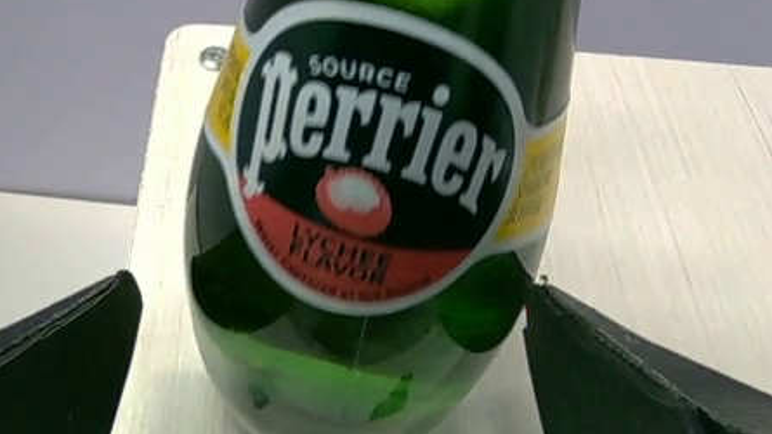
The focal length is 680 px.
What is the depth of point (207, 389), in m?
0.186
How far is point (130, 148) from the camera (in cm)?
56.6
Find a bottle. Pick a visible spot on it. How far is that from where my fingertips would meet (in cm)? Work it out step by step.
Where the fingertips would meet: at (329, 297), depth ≈ 14.9 cm
Bottle: at (377, 176), depth ≈ 8.5 cm
Forward = object depth − fingertip depth = 8.5 − 14.9 = -6.4 cm
Right of the fingertips ≈ 0.8 cm
Down from the fingertips ≈ -2.3 cm
Straight-line distance = √(forward² + right² + down²) = √((-6.4)² + 0.8² + (-2.3)²) = 6.8 cm
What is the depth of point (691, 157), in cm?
25.9
